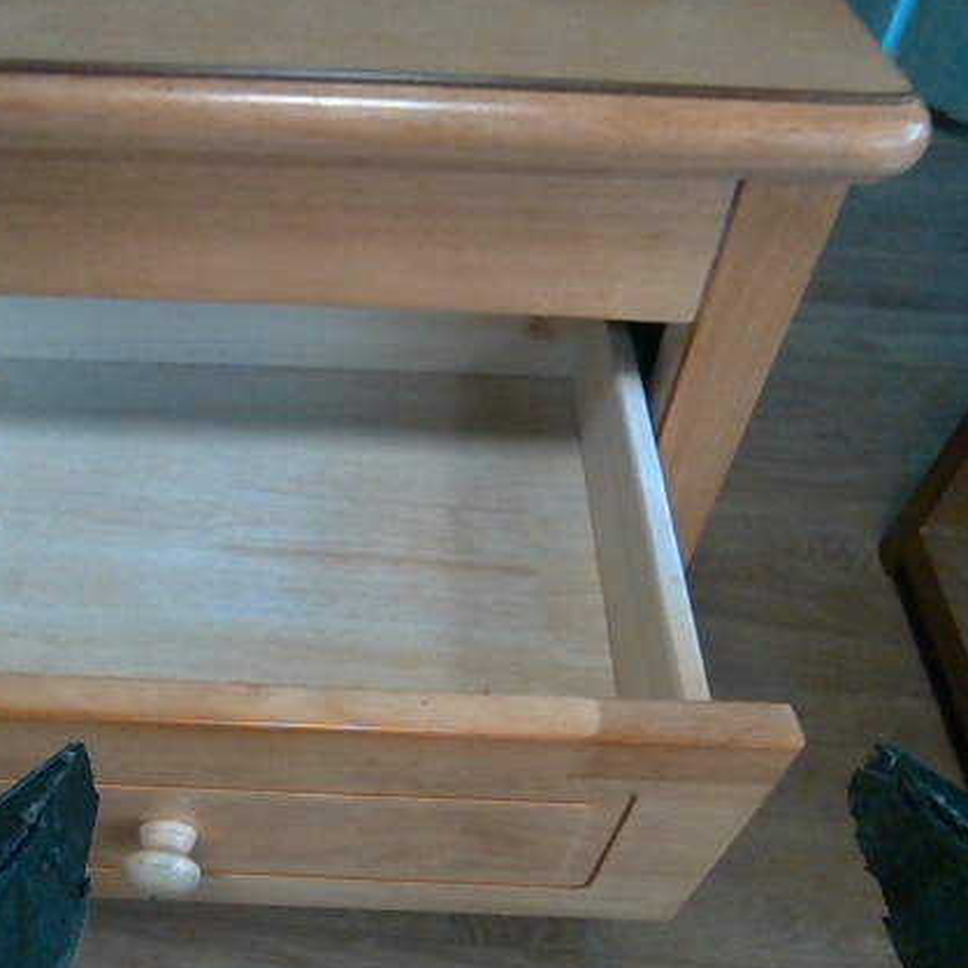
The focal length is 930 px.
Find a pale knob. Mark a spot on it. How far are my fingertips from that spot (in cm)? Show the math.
Where the fingertips would meet: at (454, 767), depth ≈ 10.0 cm
Pale knob: at (161, 871), depth ≈ 28.1 cm
Forward = object depth - fingertip depth = 28.1 - 10.0 = 18.1 cm
Right of the fingertips ≈ -7.5 cm
Down from the fingertips ≈ 7.3 cm
Distance = √(forward² + right² + down²) = √(18.1² + (-7.5)² + 7.3²) = 20.9 cm
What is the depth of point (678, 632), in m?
0.31
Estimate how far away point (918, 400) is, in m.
0.93
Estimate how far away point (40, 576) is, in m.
0.41
